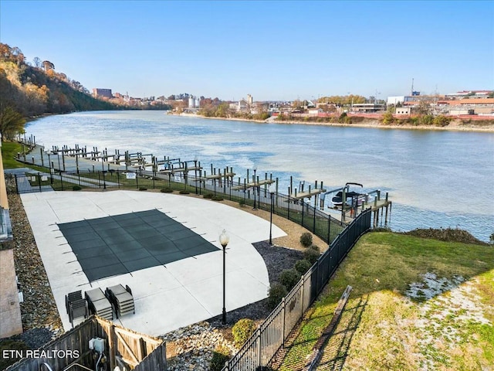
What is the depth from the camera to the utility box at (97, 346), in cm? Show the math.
Edge pixels: (88, 345), (105, 345)
Physical span parallel to the image plane ≈ 31.4 cm
Span in the image = 105 - 88 = 17 px
Focal length ≈ 360 px
Distance = focal length × physical span / span in the image = 360 × 31.4 / 17 = 664.9 cm
